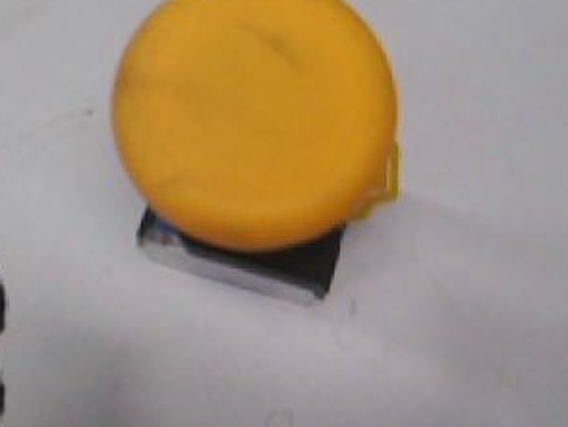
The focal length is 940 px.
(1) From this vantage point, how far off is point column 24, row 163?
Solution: 20 cm
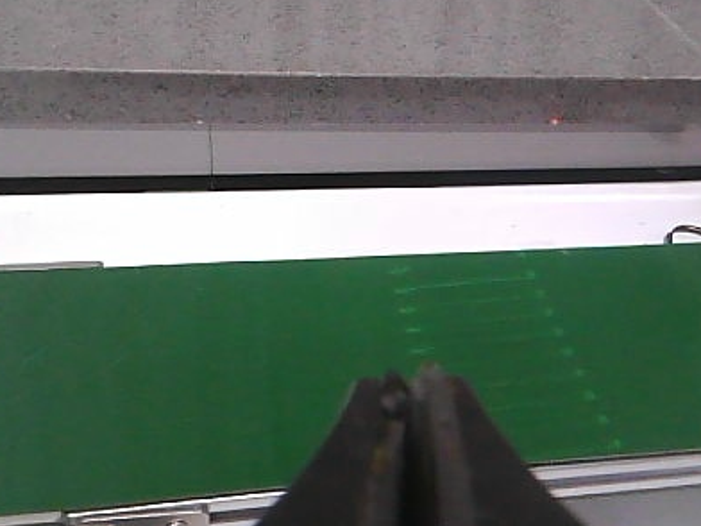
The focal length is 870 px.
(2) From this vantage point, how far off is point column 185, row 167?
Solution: 64 cm
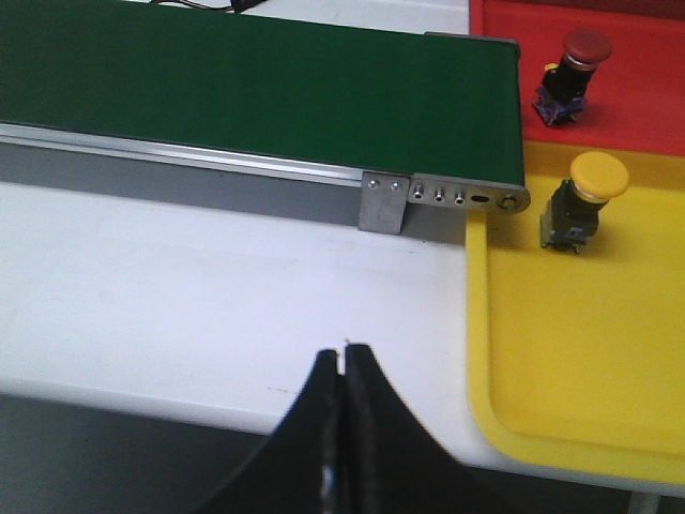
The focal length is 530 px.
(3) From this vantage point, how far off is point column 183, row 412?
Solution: 33 cm
